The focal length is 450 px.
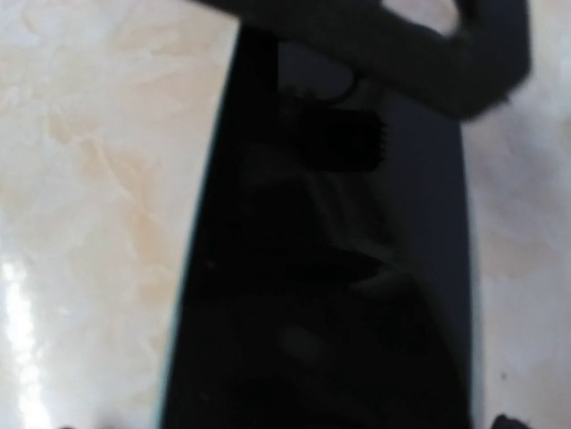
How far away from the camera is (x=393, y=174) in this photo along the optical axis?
125 mm

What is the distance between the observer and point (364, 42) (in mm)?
58

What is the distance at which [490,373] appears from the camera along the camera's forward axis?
0.346 ft

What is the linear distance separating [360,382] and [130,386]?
55mm

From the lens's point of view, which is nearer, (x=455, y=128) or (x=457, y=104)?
(x=457, y=104)

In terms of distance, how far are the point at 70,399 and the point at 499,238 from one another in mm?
121

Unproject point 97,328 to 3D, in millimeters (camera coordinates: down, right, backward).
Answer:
(29, -47, -109)

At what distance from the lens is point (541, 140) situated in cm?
13.5

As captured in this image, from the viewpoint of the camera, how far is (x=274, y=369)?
101mm

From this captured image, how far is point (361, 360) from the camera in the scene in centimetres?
10.3

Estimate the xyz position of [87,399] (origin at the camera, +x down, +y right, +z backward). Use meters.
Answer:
(0.045, -0.047, -0.102)

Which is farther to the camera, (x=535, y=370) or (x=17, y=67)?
(x=17, y=67)

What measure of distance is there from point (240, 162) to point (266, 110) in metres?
0.019

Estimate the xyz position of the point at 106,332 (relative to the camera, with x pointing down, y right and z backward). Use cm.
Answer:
(3.0, -4.4, -10.9)

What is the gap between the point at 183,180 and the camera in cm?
12.7

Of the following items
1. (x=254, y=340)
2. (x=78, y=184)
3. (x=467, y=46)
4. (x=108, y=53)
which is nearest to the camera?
(x=467, y=46)

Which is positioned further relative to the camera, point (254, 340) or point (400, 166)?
point (400, 166)

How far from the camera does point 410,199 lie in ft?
0.401

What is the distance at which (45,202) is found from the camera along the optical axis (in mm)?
124

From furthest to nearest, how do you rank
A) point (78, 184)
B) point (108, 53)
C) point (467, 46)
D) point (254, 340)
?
1. point (108, 53)
2. point (78, 184)
3. point (254, 340)
4. point (467, 46)

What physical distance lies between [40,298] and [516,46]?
0.121 meters

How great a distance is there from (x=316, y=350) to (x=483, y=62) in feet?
0.234

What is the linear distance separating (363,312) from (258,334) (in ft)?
0.085
